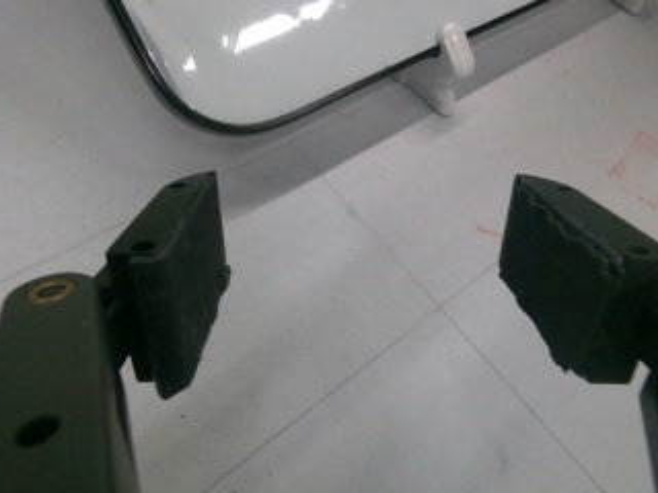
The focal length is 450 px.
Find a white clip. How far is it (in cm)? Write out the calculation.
Location: (428, 77)
Opposite edges: (422, 100), (468, 44)
Apparent span = √((468 - 422)² + (100 - 44)²) = 72 px
Actual span ≈ 3.2 cm
Distance from the camera = focal length · actual span / apparent span = 450 · 3.2 / 72 = 20.0 cm
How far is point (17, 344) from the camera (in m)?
0.063
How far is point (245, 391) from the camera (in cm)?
13.8
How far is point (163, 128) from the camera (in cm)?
18.7
